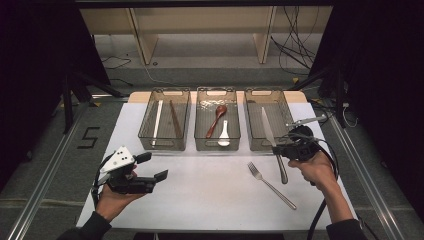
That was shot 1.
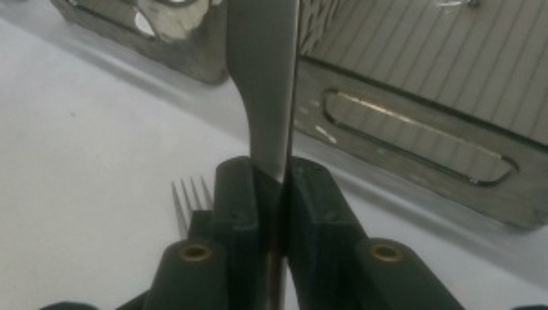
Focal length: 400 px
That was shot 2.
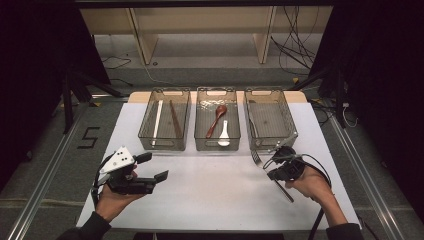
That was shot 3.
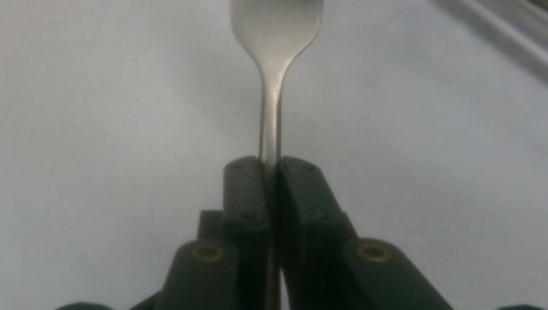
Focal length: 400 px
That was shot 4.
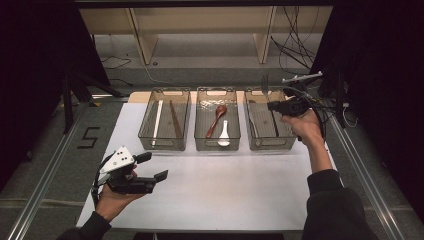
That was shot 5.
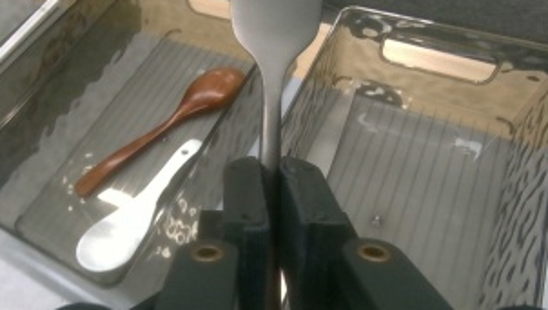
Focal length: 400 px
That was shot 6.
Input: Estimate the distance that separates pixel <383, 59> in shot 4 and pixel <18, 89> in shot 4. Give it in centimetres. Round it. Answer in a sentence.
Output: I'd say 15 cm.
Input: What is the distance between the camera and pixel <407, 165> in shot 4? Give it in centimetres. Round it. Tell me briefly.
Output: Around 16 cm.
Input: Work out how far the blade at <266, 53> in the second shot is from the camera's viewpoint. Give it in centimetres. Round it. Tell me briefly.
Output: 8 cm.
